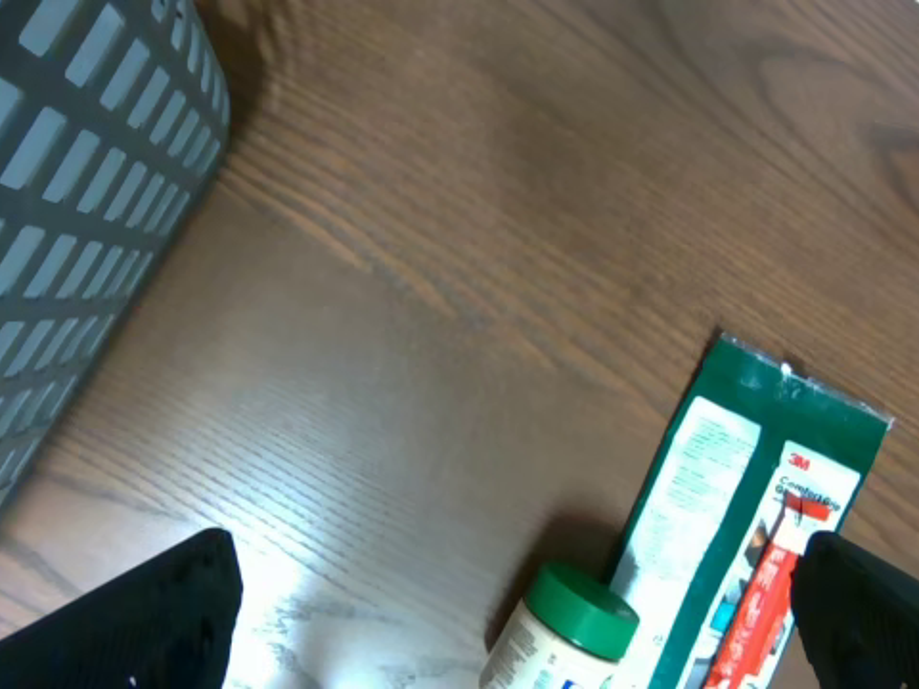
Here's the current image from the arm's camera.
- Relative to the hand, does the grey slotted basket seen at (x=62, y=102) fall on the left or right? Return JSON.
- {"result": "left"}
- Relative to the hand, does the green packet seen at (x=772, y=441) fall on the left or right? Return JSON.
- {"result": "right"}
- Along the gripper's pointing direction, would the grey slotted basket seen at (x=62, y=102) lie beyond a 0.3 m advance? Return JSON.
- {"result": false}
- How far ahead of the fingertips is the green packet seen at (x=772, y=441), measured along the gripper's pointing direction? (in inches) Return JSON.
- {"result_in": 10.7}
